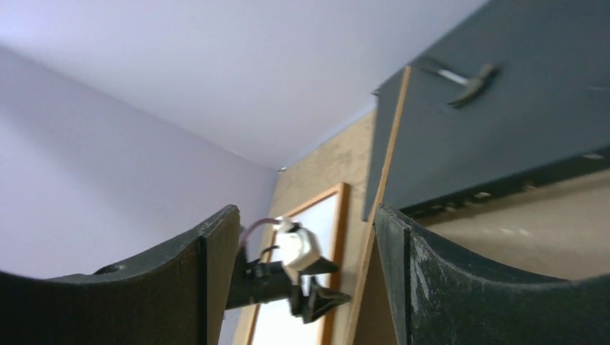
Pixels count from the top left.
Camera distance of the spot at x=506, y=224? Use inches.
13 in
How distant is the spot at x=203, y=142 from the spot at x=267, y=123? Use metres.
0.29 m
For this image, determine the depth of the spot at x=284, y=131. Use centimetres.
90 cm
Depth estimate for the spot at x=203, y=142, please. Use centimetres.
105 cm
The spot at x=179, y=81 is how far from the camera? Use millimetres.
804 mm
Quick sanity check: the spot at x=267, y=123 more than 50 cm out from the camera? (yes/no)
yes
